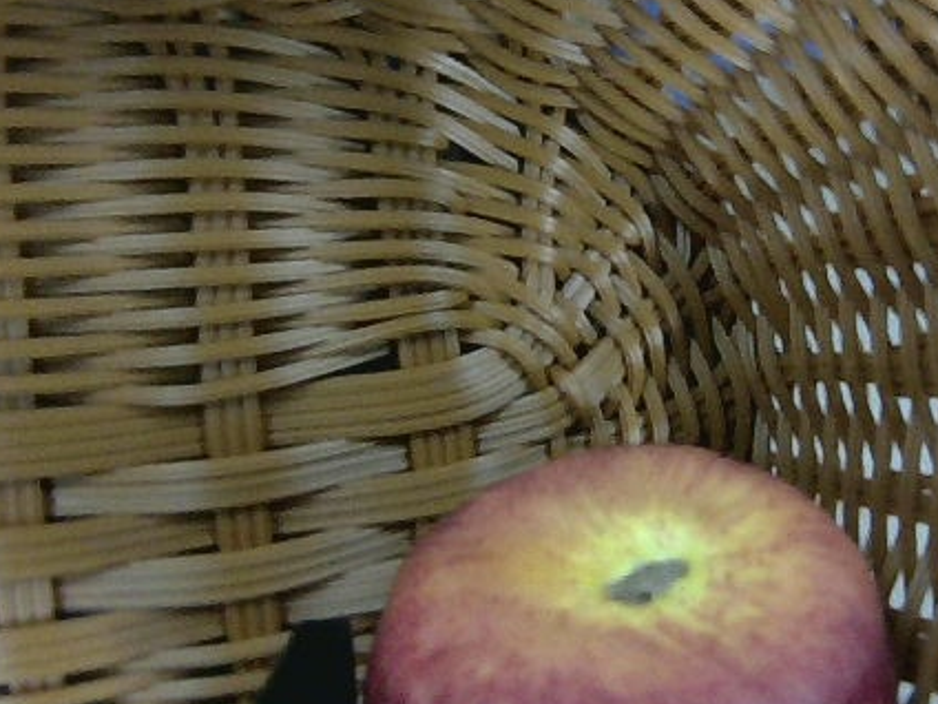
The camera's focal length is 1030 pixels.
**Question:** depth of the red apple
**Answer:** roughly 0.135 metres

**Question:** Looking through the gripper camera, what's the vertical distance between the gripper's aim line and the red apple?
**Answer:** 0.014 metres up

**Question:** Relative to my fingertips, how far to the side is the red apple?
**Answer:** 0.004 metres left

